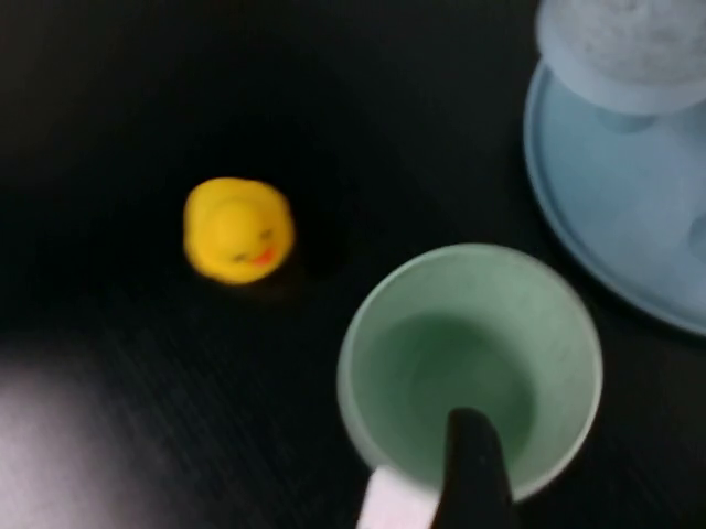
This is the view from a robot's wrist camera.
[request] What's the distance to the spot at (173, 139) from the camera position? (Unit: centimeters)
[reply] 36.1 centimetres
[request] So how far is the spot at (186, 494) from the spot at (596, 449)? (Unit: centimeters)
[reply] 18.2 centimetres
[request] So how far away from us is the spot at (186, 494) in this picture? (Unit: centimeters)
[reply] 30.4 centimetres
[request] how far is the spot at (173, 139) from the spot at (169, 136) in real life
(Unit: centimeters)
[reply] 0.3 centimetres
